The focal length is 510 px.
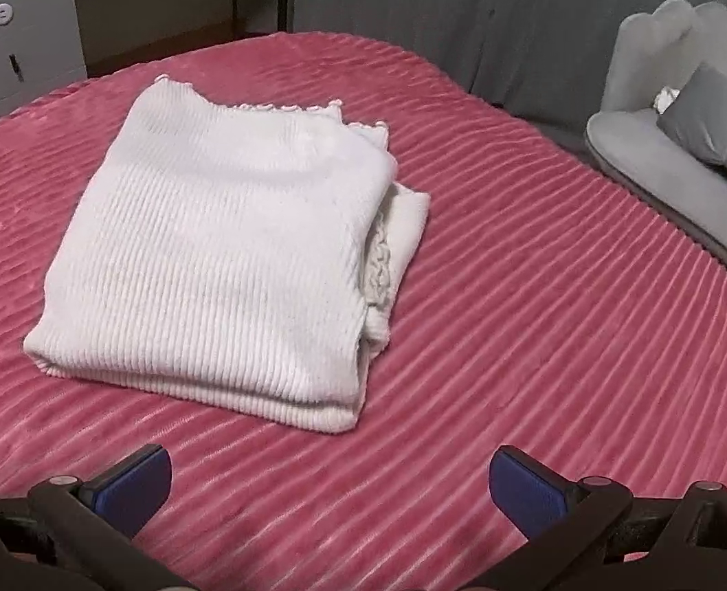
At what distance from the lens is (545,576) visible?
6.1 cm

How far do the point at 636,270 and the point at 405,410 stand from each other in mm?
266

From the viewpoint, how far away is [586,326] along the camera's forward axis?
35.5 centimetres

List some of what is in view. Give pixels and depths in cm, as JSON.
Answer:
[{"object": "grey chair", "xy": [720, 168], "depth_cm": 77.7}]

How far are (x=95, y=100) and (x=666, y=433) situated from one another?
0.622 metres

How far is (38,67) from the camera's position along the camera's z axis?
3.546 ft

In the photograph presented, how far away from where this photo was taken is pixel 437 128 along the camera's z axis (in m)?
0.503

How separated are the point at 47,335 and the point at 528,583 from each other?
0.277m

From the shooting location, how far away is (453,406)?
296mm

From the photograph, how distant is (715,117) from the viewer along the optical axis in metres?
0.731

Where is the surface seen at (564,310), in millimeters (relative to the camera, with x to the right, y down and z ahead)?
(149, 10, 363)

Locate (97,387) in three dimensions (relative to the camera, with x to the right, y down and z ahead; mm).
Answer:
(-154, 52, 268)

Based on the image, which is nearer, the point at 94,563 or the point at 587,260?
the point at 94,563

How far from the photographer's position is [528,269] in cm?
38.4

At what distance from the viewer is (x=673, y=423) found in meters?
0.309

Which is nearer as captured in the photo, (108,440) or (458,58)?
(108,440)

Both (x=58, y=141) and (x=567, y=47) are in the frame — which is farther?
(x=567, y=47)

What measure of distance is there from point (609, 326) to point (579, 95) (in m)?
1.007
